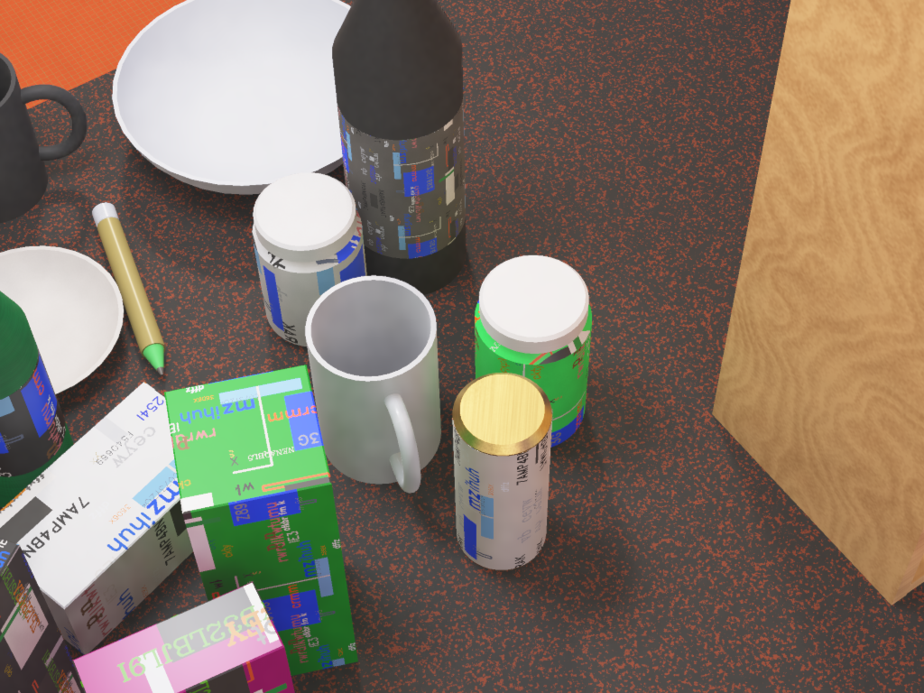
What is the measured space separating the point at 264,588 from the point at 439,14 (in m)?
0.34

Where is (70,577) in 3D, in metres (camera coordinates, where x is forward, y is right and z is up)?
(0.922, -0.214, -0.127)

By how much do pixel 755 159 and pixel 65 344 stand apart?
0.49 m

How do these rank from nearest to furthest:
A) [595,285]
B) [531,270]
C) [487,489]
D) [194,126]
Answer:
[487,489] → [531,270] → [595,285] → [194,126]

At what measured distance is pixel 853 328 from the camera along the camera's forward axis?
863 millimetres

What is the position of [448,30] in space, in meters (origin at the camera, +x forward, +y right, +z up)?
(0.964, -0.007, 0.181)

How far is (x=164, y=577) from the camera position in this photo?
3.233 ft

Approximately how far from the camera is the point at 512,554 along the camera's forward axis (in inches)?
38.15

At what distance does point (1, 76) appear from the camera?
112.5 cm

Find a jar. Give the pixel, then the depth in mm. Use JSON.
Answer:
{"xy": [538, 333], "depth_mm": 944}

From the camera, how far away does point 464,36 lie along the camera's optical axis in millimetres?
1250

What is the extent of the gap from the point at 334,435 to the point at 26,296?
0.827ft

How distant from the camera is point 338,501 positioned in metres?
1.02

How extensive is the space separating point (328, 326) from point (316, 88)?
283 mm

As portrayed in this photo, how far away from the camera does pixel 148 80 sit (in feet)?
3.91

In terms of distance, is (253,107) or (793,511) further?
(253,107)

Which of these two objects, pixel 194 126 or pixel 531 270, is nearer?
pixel 531 270

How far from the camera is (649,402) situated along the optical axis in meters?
1.06
